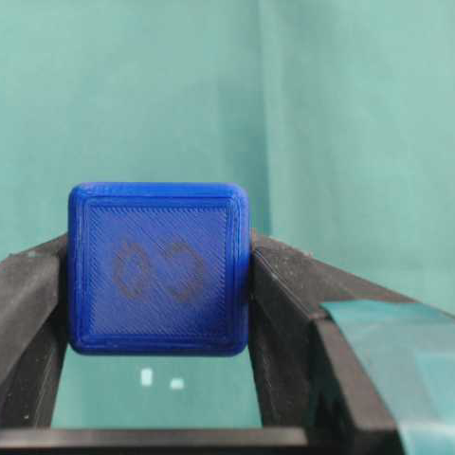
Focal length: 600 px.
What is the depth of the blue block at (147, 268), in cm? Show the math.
Real size ≈ 4.2 cm
Edges: (69, 267), (248, 270)
Size in pixels = √((248 − 69)² + (270 − 267)²) = 179 px
Distance = focal length × real size / size in pixels = 600 × 4.2 / 179 = 14.1 cm
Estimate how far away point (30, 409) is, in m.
0.13
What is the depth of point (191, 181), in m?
0.46
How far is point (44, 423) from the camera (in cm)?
13.3
